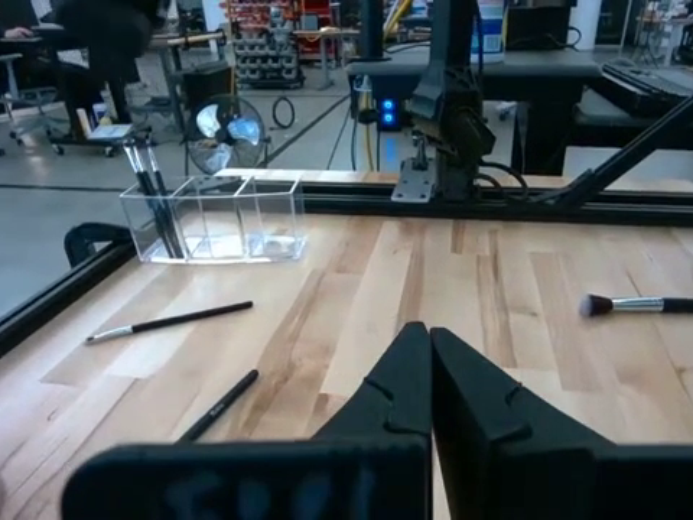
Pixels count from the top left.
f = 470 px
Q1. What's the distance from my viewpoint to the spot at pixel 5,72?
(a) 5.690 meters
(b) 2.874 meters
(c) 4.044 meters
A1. c

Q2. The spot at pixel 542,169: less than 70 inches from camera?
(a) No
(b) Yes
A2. b

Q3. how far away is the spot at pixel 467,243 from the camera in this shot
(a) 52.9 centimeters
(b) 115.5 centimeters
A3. a

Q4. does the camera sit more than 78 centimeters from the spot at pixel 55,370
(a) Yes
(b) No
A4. b

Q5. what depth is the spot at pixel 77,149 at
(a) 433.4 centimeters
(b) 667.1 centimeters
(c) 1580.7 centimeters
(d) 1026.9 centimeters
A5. a

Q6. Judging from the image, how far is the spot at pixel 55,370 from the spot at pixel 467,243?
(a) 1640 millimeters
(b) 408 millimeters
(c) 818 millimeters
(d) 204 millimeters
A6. b

